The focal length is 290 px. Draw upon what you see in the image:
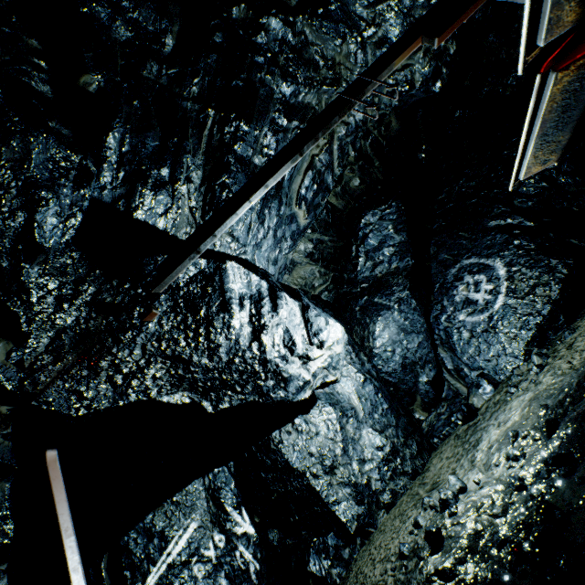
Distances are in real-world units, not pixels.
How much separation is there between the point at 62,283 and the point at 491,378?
883cm

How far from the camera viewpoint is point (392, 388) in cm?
873

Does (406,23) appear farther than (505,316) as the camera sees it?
No

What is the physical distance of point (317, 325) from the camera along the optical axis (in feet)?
17.8

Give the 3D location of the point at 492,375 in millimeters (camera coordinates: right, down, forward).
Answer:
(5113, 2118, 7488)

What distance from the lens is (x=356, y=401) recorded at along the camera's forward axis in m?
7.86

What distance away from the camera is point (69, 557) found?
2.28 meters

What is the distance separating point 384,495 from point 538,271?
20.7 ft

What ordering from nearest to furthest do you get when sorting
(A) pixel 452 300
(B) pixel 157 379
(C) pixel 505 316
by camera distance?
(B) pixel 157 379
(C) pixel 505 316
(A) pixel 452 300

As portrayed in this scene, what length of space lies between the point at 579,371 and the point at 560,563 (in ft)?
9.85

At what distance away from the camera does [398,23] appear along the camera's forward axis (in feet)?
15.3

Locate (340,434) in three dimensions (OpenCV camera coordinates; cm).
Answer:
(115, 339, 698)

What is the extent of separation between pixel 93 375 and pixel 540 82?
3.84 meters

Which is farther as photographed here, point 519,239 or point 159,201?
point 519,239

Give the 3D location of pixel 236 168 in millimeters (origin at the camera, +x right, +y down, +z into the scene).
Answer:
(-893, -1967, 4645)

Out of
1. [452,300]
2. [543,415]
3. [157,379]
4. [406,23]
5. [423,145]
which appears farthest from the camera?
[423,145]

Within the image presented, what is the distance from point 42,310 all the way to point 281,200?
4.45 meters

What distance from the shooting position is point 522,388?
18.8ft

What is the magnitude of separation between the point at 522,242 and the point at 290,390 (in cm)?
699

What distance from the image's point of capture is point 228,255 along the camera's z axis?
520cm

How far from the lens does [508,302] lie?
736 cm

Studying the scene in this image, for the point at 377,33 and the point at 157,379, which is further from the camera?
the point at 377,33

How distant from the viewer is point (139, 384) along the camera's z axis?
2.92 metres
